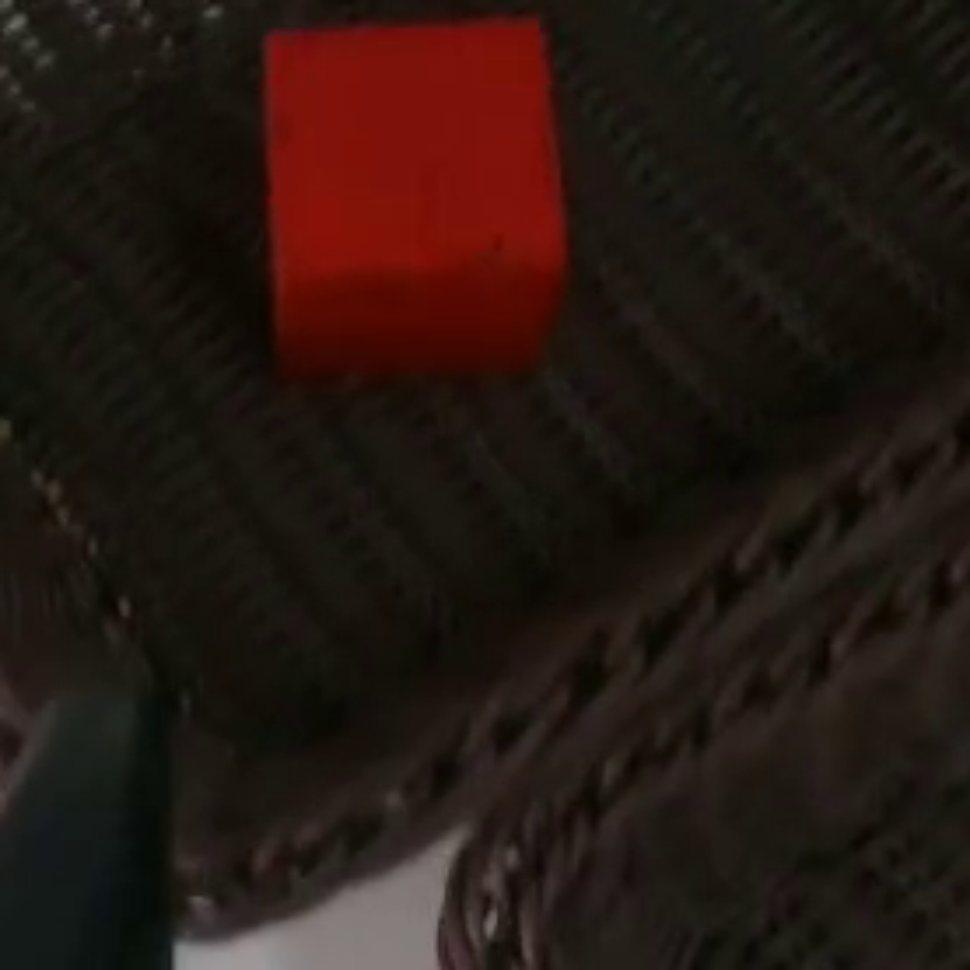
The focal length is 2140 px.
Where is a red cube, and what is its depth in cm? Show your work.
Position in the image: (404, 197)
Opposite edges: (408, 26), (423, 369)
Size in the image = sqrt((423 - 408)^2 + (369 - 26)^2) = 343 px
Real size: about 6.4 cm
Depth = focal length * real size / size in the image = 2140 * 6.4 / 343 = 39.9 cm
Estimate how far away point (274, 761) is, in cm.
36.4
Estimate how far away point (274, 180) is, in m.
0.368
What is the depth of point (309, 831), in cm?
31.8
